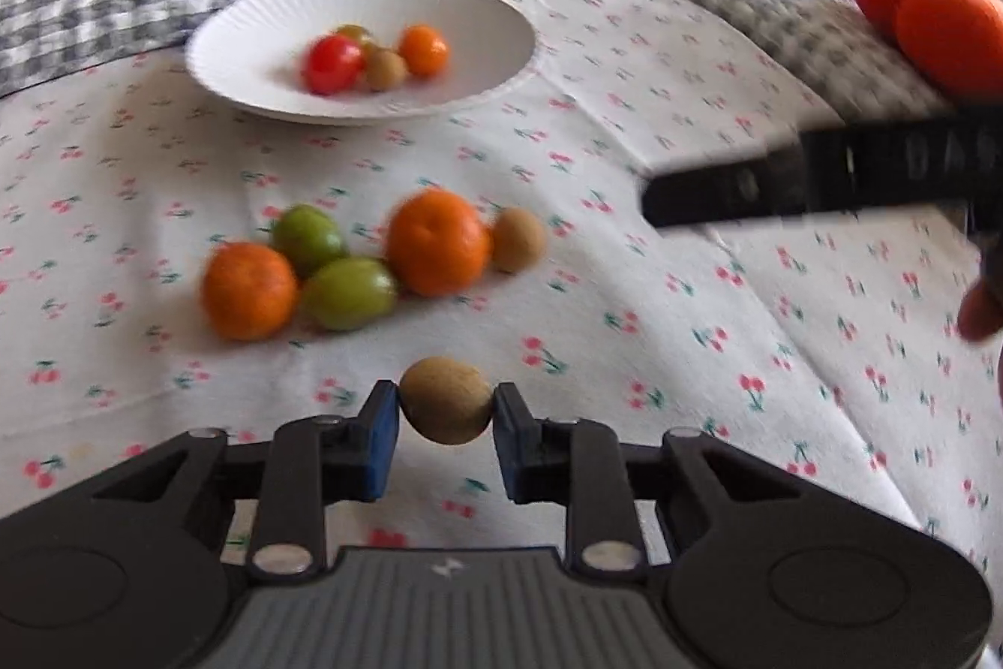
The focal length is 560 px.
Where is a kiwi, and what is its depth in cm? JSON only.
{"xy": [447, 399], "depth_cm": 13.6}
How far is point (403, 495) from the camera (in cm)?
16.7
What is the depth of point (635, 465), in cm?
9.1
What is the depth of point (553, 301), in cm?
22.9
